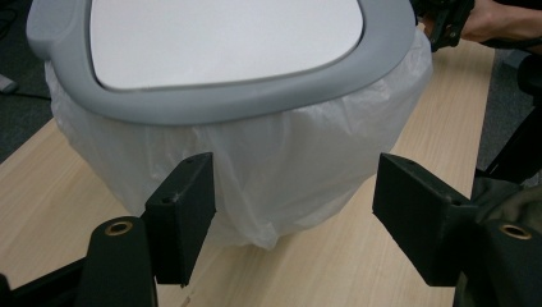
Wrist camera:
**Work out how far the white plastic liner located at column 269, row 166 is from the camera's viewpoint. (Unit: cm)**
15.6

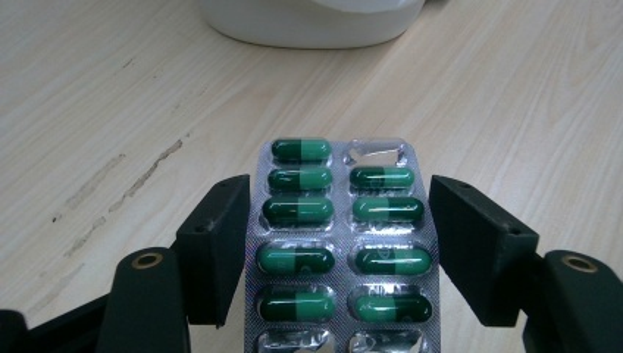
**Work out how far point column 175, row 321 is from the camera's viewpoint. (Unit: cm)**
5.0

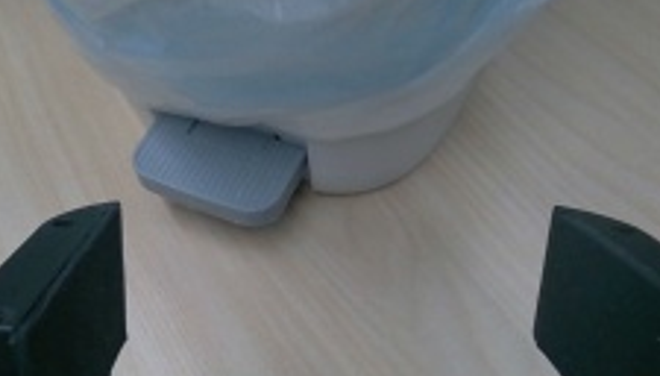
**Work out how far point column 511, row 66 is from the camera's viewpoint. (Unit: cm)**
32.2

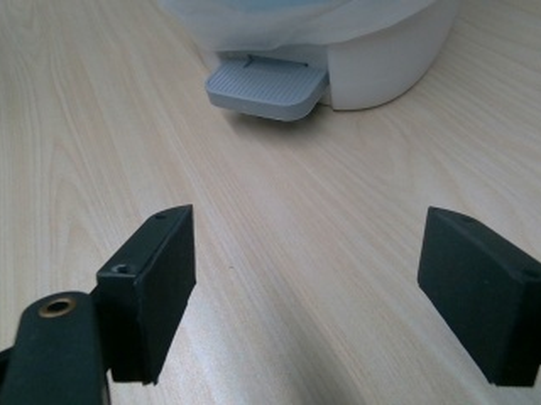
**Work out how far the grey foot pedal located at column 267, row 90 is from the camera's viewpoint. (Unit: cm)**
20.0

